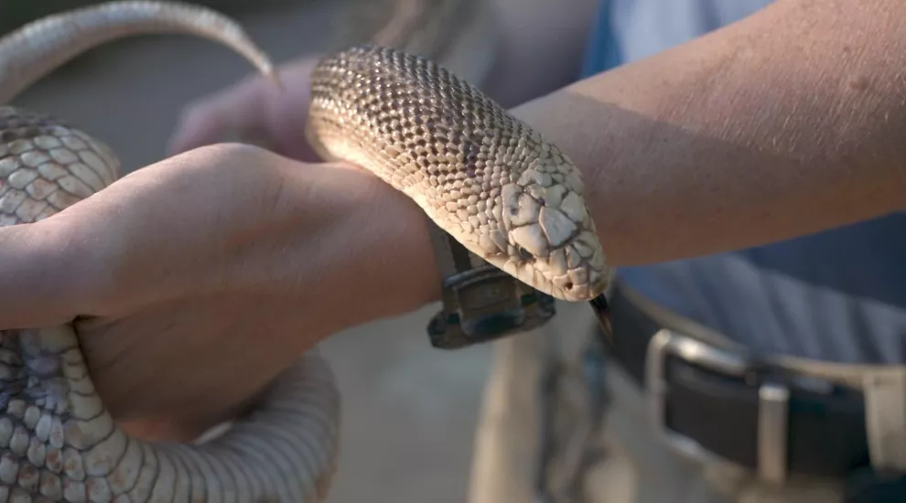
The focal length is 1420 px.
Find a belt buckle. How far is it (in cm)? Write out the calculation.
Location: (729, 368)
Opposite edges: (649, 349), (786, 452)
Apparent span = √((786 - 649)² + (452 - 349)²) = 171 px
Actual span ≈ 6.5 cm
Depth = focal length × actual span / apparent span = 1420 × 6.5 / 171 = 54.0 cm
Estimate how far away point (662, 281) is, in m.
0.562
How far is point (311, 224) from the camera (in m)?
0.469
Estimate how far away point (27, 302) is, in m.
0.420
